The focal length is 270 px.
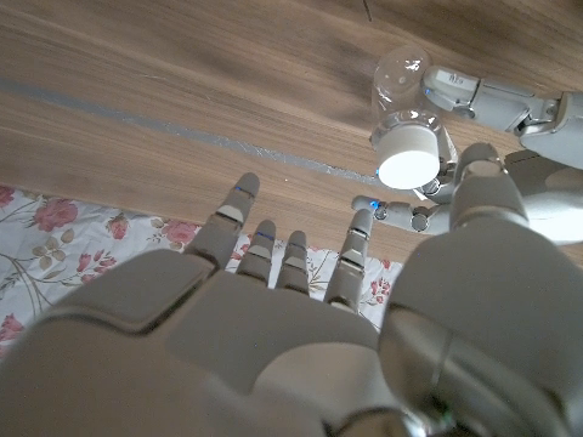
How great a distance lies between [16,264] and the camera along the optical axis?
0.491 meters

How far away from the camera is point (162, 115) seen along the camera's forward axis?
1.136ft

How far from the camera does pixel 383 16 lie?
224 millimetres

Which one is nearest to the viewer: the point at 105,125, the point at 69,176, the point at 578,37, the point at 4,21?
the point at 578,37

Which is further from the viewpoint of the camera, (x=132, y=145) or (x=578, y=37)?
(x=132, y=145)

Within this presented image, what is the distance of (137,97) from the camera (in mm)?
329

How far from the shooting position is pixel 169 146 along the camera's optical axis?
39.2 centimetres

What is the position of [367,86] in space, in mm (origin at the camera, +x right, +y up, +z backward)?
(81, 127, -279)

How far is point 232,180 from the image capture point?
0.441 m

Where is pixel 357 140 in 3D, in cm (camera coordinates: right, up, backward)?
(8.6, 9.2, -34.1)

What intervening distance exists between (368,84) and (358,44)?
40 millimetres

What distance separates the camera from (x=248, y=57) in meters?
0.271

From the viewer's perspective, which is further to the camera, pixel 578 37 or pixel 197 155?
pixel 197 155

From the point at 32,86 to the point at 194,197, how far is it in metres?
0.222

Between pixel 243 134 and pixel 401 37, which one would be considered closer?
pixel 401 37

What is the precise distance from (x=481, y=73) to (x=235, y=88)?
250mm

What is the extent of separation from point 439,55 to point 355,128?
0.358 feet

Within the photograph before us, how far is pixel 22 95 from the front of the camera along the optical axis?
0.347m

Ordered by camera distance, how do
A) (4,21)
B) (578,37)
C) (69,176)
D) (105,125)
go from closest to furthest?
(578,37), (4,21), (105,125), (69,176)

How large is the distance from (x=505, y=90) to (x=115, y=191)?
0.557 meters

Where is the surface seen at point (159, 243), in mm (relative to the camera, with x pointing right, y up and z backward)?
(-258, -47, -568)

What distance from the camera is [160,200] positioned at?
52.0 cm

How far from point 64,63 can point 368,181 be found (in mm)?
371
